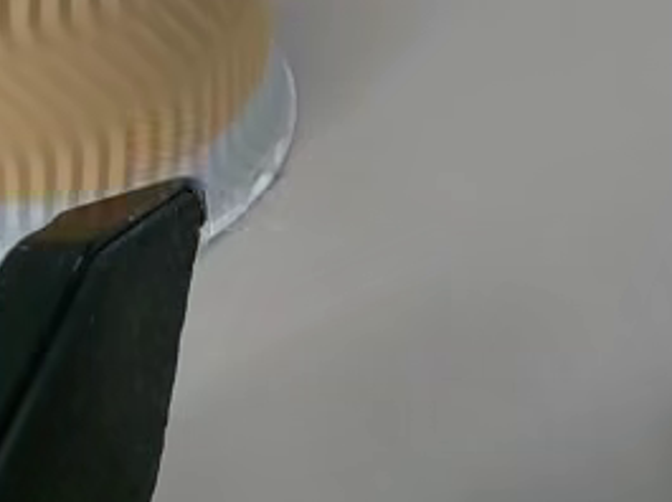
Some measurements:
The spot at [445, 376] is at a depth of 0.158 metres.
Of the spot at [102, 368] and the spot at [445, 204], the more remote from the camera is the spot at [445, 204].
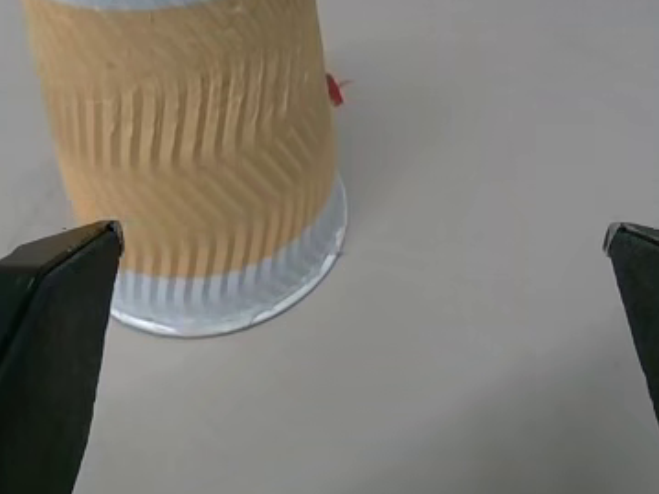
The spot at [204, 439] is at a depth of 0.155 metres.
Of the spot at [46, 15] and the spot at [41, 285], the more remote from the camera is the spot at [46, 15].
